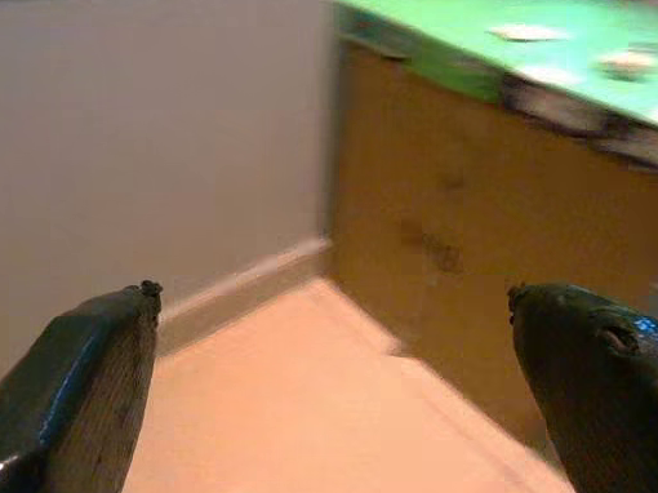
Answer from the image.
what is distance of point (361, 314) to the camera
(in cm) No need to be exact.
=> ~103 cm.
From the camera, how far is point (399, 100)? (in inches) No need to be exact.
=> ~31 in.
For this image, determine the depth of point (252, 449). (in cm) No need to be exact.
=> ~81 cm.
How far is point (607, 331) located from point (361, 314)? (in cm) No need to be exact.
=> ~96 cm.
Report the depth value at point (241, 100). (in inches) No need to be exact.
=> ~32 in.
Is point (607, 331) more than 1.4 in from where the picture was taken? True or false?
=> True.
